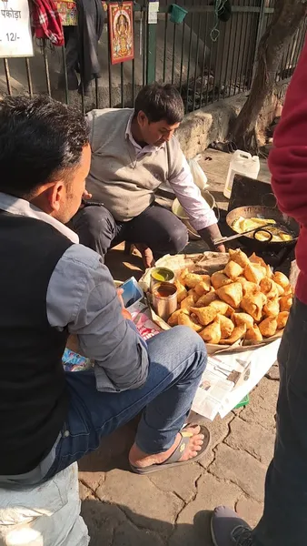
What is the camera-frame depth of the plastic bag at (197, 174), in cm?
475.0
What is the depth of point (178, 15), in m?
5.066
